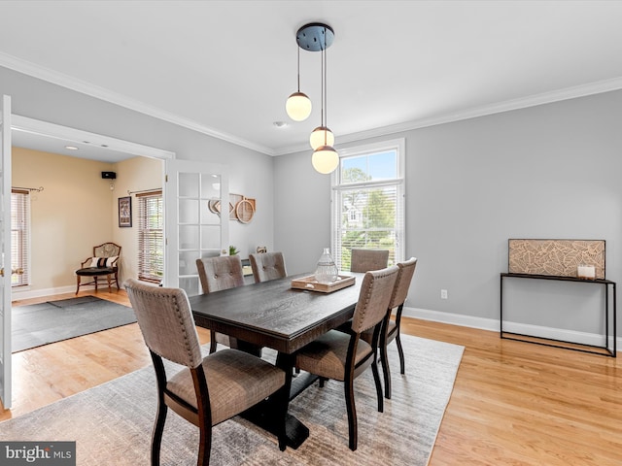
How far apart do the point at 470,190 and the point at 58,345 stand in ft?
16.3

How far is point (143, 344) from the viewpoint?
10.6 feet

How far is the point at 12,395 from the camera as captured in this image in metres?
2.19

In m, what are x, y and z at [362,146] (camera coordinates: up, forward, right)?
(1.27, 4.43, 0.75)

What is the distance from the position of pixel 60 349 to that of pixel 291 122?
3.65 meters

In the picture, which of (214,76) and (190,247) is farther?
(190,247)

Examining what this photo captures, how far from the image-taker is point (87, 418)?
195 centimetres

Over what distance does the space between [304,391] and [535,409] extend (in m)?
1.59

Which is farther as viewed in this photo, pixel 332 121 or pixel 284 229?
pixel 284 229

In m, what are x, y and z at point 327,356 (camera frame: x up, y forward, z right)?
(-0.74, 1.80, 0.10)

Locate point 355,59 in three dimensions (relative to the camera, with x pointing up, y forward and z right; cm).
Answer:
(145, 254, 37)

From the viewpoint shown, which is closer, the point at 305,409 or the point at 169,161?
the point at 305,409

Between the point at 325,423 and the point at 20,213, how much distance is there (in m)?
6.60

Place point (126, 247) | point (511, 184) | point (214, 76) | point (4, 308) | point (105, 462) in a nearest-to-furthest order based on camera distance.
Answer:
1. point (105, 462)
2. point (4, 308)
3. point (214, 76)
4. point (511, 184)
5. point (126, 247)

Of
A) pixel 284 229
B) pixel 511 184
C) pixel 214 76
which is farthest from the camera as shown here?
pixel 284 229

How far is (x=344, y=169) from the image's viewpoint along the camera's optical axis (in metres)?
4.62

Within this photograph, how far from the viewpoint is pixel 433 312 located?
3.95 metres

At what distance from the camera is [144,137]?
11.4ft

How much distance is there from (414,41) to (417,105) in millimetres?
1256

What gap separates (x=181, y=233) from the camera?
12.5ft

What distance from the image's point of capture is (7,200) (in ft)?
6.65

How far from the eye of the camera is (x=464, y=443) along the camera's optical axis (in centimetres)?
173

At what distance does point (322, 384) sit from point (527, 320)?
101 inches
